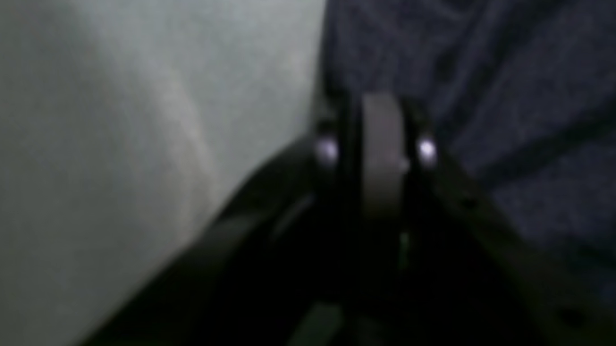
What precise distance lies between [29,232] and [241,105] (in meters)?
0.071

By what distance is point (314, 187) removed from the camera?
94mm

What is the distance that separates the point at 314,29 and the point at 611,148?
101 mm

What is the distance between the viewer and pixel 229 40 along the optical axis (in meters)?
0.164

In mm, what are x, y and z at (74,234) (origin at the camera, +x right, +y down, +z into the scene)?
(-67, 18, 149)

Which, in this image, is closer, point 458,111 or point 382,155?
point 382,155

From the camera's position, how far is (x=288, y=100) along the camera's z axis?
15.5 centimetres

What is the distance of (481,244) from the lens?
2.94 inches

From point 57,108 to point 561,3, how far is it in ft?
0.553

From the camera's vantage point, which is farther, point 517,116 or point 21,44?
point 21,44

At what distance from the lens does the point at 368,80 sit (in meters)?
0.148

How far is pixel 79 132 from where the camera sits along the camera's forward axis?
6.32 inches

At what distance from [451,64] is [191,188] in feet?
0.290

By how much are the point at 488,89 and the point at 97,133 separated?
4.83 inches

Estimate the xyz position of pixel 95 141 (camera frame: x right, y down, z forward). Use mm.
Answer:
(-65, -10, 158)

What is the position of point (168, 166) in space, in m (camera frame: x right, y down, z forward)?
(-0.041, -0.002, 0.152)

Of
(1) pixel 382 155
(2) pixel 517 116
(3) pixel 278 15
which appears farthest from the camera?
(3) pixel 278 15

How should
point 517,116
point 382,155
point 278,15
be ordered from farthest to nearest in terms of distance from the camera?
point 278,15 → point 517,116 → point 382,155

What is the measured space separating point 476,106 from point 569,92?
0.099ft

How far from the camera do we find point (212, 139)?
154mm

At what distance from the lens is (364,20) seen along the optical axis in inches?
6.21

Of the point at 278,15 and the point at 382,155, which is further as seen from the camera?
the point at 278,15

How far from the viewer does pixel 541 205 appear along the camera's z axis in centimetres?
13.2
